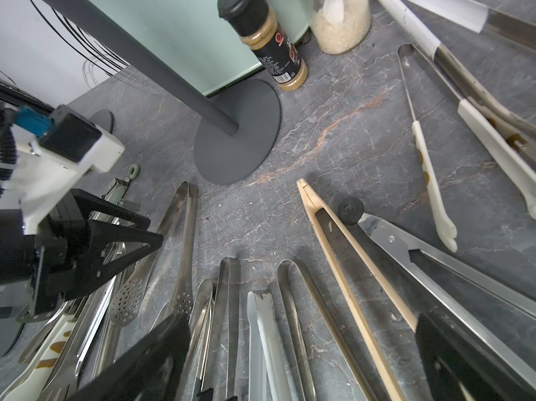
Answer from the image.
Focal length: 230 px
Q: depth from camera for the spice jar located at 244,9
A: Looks like 7.6 inches.
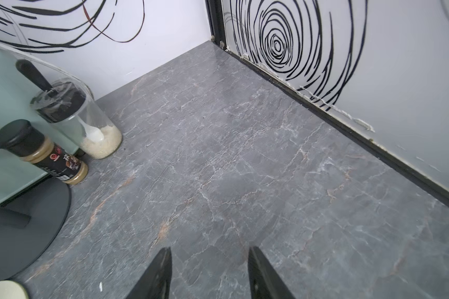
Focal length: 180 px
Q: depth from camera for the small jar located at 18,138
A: Looks like 8.2 inches.
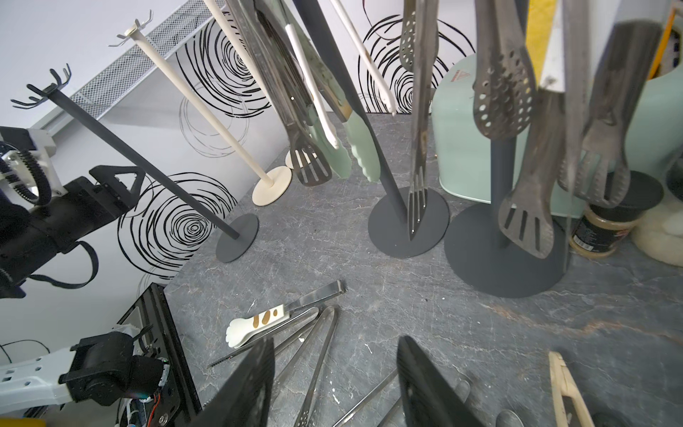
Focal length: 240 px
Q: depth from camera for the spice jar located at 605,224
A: Looks like 9.1 inches.
